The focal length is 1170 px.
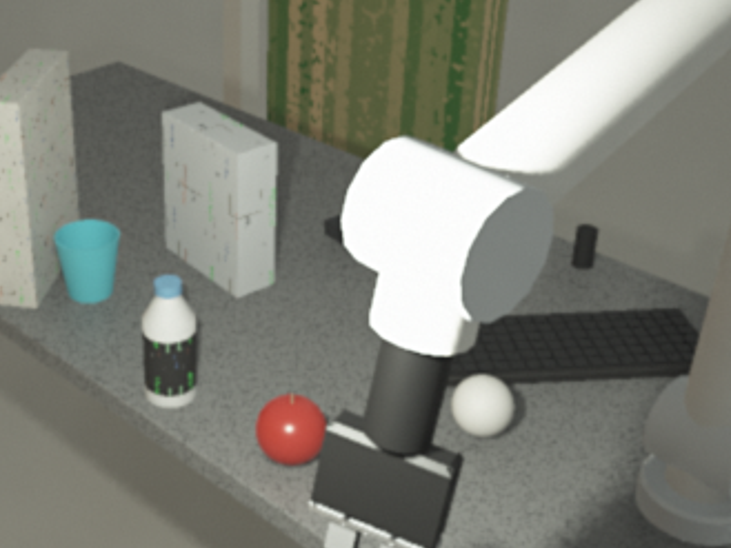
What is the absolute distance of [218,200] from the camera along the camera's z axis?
1488 millimetres

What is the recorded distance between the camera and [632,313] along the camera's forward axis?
4.994 feet

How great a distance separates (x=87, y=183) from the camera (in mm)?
1795

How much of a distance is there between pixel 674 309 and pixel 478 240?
93.1 cm

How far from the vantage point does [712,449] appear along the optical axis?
1.145m

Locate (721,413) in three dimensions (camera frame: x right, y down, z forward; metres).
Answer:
(0.328, 0.129, 1.142)

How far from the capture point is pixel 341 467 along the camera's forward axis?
782 mm

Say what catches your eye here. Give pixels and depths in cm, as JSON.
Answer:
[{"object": "ball", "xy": [483, 407], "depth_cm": 127.3}, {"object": "keyboard", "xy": [581, 347], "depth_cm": 145.0}]

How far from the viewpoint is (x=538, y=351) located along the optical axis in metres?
1.435

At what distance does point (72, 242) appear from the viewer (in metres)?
1.511

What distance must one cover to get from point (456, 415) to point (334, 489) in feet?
1.701

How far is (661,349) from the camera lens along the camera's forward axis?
57.43 inches

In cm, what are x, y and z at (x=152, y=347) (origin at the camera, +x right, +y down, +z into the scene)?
(-23.6, 8.1, 128.2)

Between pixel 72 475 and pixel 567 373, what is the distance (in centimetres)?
138.6
